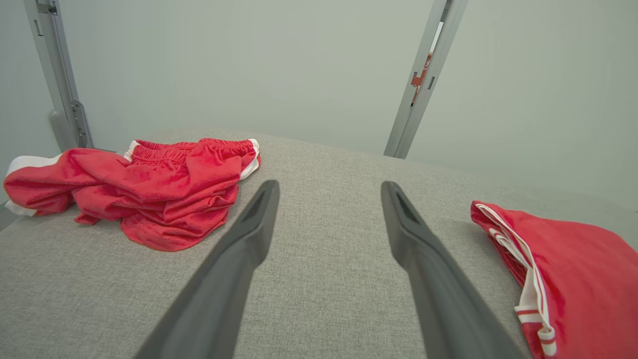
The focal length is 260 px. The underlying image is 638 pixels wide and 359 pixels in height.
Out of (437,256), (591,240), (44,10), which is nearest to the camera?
(437,256)

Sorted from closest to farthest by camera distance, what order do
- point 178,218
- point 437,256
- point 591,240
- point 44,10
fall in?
point 437,256 → point 178,218 → point 591,240 → point 44,10

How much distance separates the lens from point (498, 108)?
0.728m

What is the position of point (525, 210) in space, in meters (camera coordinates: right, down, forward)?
(0.329, 0.050, 0.398)

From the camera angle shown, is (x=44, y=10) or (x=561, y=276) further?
(x=44, y=10)

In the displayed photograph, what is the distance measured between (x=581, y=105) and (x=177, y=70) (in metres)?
1.179

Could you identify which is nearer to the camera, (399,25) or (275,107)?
(399,25)

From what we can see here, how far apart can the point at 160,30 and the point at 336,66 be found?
0.484 meters

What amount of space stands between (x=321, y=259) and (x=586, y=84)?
0.934 m

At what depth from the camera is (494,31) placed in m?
0.631

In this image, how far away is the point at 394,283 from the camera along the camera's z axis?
0.240 m

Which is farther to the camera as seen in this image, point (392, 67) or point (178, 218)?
point (392, 67)

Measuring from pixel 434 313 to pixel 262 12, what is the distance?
29.81 inches

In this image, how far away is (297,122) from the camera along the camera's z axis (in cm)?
78.3

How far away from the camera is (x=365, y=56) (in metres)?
0.679

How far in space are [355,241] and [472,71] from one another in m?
0.667

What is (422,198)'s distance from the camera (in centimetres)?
36.9

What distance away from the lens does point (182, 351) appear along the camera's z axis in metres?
0.051

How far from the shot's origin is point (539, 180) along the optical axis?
83.7cm

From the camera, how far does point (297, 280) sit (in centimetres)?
22.6

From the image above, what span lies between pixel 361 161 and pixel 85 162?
364 millimetres

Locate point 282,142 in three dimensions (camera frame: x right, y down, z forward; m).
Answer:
(-0.066, -0.069, 0.471)

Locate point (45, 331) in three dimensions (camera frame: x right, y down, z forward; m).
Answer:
(-0.186, 0.104, 0.164)
